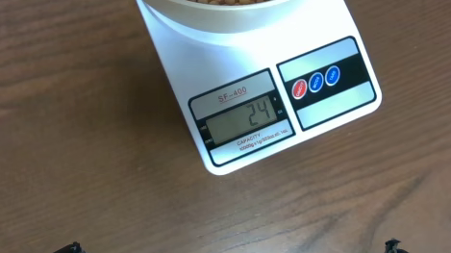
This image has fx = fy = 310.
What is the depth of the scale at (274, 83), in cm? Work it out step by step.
True span ≈ 14.9 cm
Edge pixels: (172, 88), (349, 15)
Apparent span = √((349 - 172)² + (88 - 15)²) = 191 px
Depth = focal length × true span / apparent span = 310 × 14.9 / 191 = 24.2 cm
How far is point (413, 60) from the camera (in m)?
0.27
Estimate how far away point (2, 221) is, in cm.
23.5
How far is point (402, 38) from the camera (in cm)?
26.7
